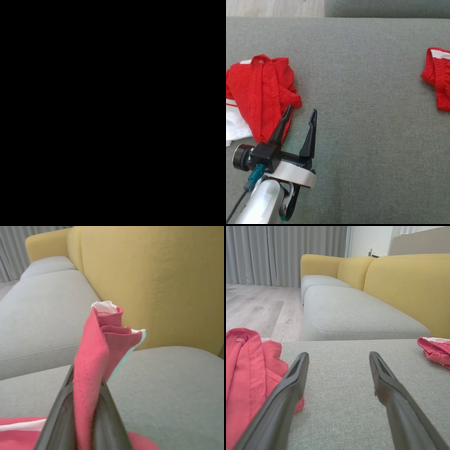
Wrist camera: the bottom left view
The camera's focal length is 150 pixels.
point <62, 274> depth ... 1.110 meters
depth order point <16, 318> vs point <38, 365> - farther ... point <16, 318>
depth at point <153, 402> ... 0.233 meters
